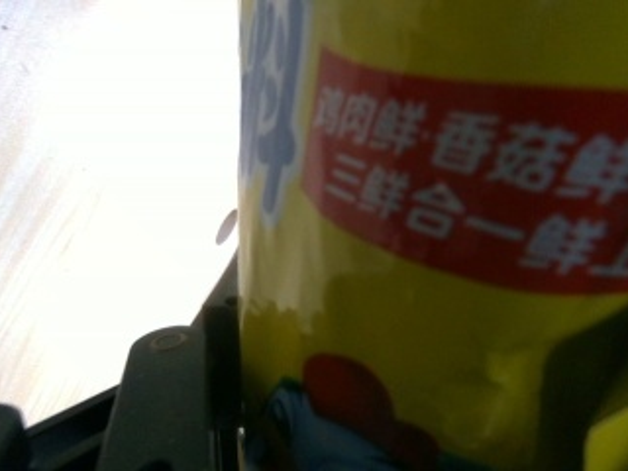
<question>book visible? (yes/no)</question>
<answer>no</answer>
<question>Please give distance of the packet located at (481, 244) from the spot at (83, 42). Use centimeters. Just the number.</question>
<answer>23.5</answer>
